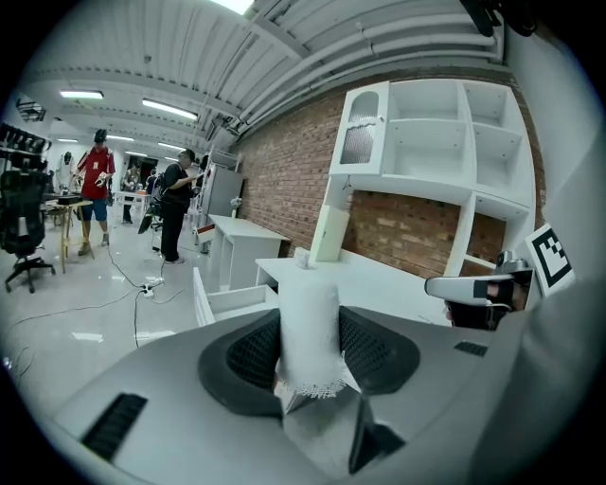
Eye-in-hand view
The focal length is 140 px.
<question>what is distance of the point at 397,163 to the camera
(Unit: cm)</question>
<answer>72.9 centimetres</answer>
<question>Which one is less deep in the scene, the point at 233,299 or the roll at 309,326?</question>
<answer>The roll at 309,326</answer>
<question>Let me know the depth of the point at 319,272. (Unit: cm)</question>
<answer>64.6 centimetres</answer>
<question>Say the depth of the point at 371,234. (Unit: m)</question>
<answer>0.904 metres</answer>
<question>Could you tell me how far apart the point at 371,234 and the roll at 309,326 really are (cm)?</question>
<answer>94.5 centimetres</answer>
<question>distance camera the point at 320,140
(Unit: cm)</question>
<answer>124.7 centimetres</answer>
